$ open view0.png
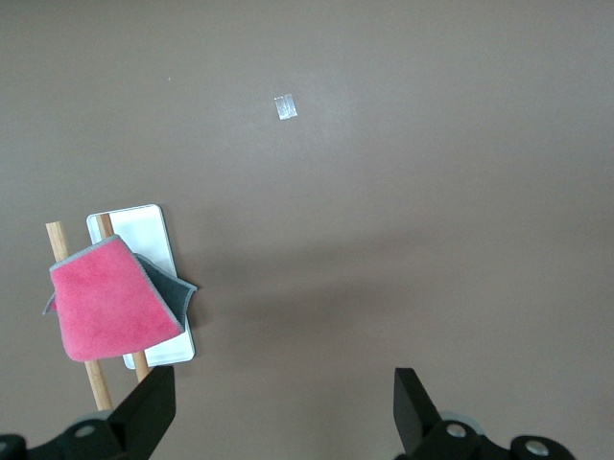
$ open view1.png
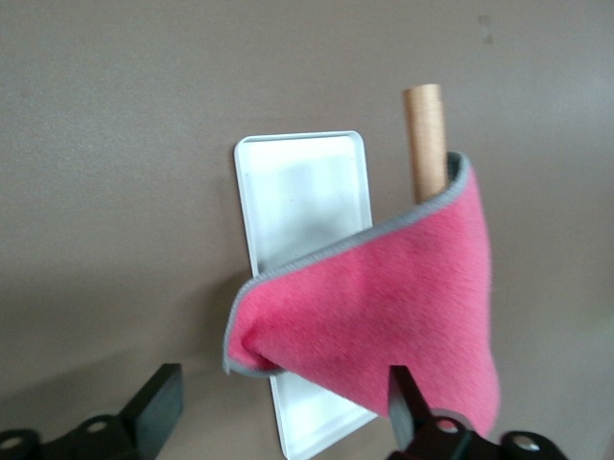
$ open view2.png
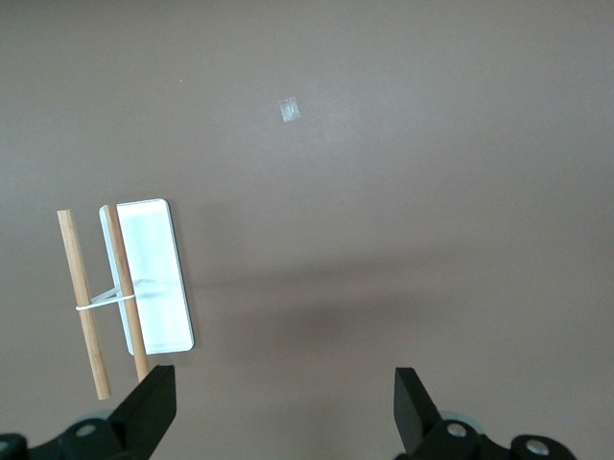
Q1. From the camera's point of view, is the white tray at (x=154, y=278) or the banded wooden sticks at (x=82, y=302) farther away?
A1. white tray

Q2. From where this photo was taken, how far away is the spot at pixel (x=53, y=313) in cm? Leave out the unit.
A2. 59.1

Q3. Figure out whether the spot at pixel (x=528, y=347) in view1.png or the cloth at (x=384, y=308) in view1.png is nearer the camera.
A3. cloth at (x=384, y=308) in view1.png

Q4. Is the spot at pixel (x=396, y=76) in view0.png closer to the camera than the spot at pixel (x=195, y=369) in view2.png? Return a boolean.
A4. True

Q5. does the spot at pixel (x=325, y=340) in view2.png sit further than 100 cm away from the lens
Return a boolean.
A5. False

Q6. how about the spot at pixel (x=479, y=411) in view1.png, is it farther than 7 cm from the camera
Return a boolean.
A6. True

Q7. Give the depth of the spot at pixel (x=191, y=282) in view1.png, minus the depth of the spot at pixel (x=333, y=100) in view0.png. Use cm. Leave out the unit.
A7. -27.4

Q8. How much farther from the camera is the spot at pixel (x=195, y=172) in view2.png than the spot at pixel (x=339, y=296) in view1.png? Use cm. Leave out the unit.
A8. 36.7

